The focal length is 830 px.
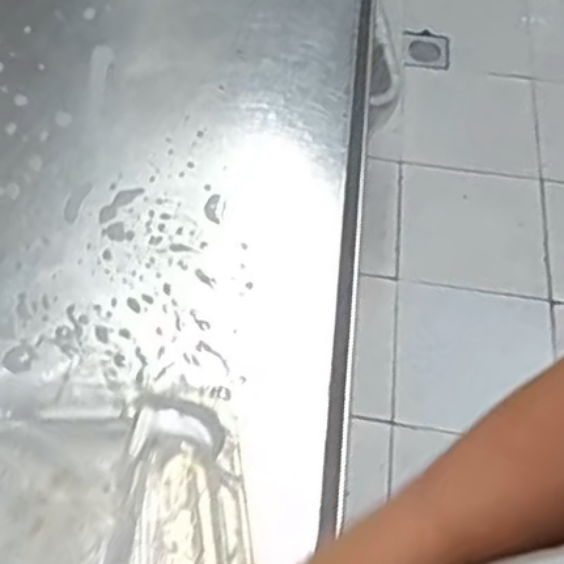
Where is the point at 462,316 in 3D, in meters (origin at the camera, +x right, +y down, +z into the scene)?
(0.348, 0.062, 1.666)

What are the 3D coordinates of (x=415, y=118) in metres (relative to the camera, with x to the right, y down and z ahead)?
(0.316, -0.395, 1.994)

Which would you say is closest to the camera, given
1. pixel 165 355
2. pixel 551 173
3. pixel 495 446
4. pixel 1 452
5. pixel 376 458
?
pixel 495 446

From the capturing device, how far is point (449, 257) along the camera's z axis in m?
1.83

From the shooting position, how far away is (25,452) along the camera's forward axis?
0.59 meters

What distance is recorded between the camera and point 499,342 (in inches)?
65.35

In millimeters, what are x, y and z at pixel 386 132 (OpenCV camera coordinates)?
(246, -359, 1984)

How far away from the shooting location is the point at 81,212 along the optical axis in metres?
0.71

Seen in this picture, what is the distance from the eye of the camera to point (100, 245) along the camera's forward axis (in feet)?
2.28

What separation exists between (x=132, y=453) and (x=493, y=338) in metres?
1.17

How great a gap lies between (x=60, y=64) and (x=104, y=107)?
0.07 meters

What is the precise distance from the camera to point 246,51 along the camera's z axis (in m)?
0.81

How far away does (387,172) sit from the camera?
1.79 m

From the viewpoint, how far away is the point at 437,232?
1817mm

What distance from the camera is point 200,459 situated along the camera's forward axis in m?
0.61

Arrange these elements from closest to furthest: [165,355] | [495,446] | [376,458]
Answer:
[495,446] → [165,355] → [376,458]

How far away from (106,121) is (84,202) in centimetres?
9.5

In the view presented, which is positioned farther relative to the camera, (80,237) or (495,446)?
(80,237)

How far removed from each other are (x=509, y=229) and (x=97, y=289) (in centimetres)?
132.2

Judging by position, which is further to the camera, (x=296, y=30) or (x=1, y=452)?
(x=296, y=30)

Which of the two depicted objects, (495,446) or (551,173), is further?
(551,173)

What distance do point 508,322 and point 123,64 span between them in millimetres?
1080

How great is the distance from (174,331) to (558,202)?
1346 mm
